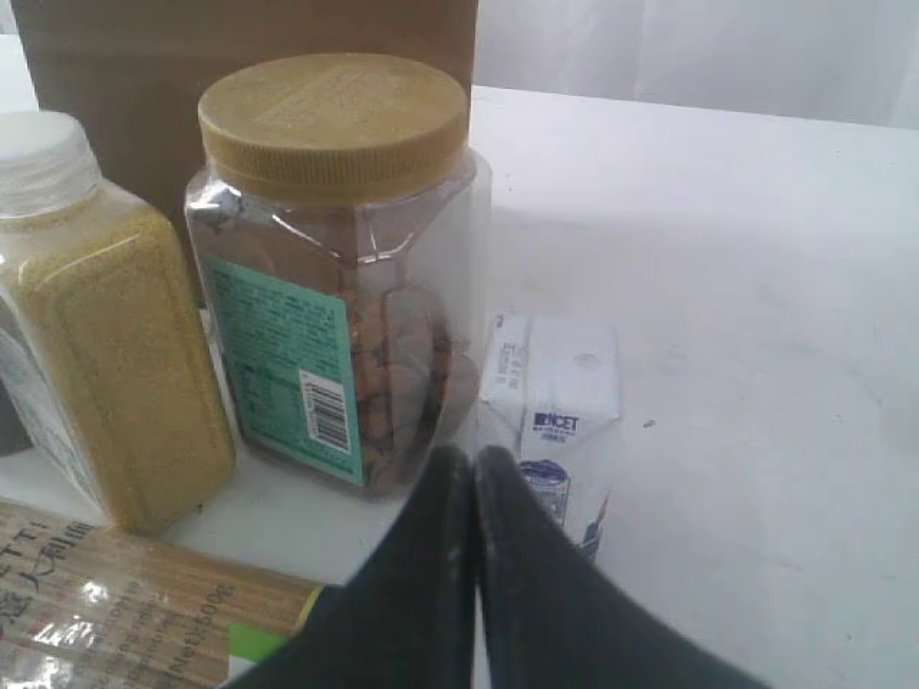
How far should the hand move laterally to line up with the bottle at x=101, y=346 (cm)? Use a full sentence.
The horizontal offset in the image from the tool tip to the bottle at x=101, y=346 is 11.8 cm left.
What lateral offset separates the packet at x=560, y=416 from the gripper's fingertips (cm)? Use a full sentence.
The left/right gap between the gripper fingers and the packet at x=560, y=416 measures 3.2 cm right.
Estimate how far the spaghetti pack at x=131, y=605 sits to the left or right of the gripper tips. Report lengths in cm. Use a full sentence.
The sideways correction needed to align the end effector with the spaghetti pack at x=131, y=605 is 11.2 cm left.
Estimate the camera's range to the packet at x=560, y=416. Report lengths in cm. Use a full sentence.
Relative to the camera, the packet at x=560, y=416 sits at a depth of 22.5 cm.
Tell me which way, left or right, the TCP should go for the jar at x=338, y=274. Use a full sentence.
In this image, the jar at x=338, y=274 sits on the gripper's left.
Measure how far the spaghetti pack at x=131, y=605 sits above or below the gripper's centerline in the wrist view. Report lengths in cm. Use a full sentence.
Relative to where the jaws point in the wrist view, the spaghetti pack at x=131, y=605 is 10.6 cm down.
